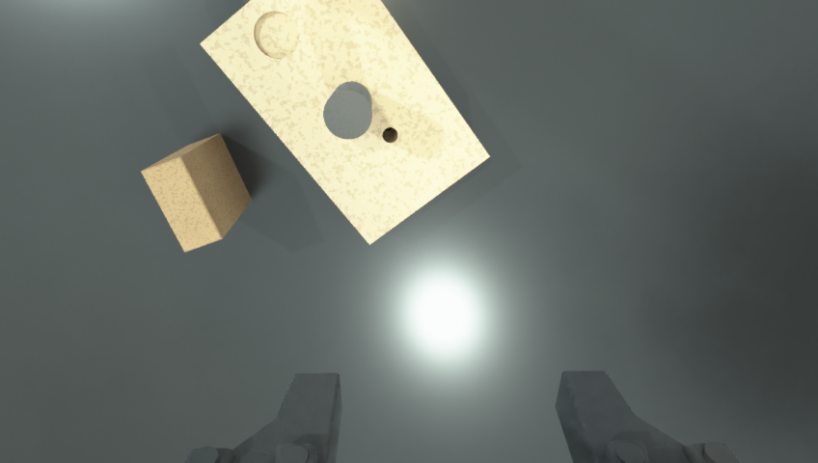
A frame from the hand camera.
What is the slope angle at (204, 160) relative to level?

around 90°

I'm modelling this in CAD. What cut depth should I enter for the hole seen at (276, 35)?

around 4 mm

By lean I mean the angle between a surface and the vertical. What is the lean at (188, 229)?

around 90°

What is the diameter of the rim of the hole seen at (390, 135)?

around 10 mm

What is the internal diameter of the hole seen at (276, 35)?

around 26 mm

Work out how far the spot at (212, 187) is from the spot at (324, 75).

around 98 mm

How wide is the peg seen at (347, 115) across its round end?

around 25 mm

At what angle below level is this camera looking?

around 70°

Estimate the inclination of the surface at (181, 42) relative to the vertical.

around 90°

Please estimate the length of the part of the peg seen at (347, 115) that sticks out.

around 66 mm

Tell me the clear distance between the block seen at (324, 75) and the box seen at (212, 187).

around 43 mm

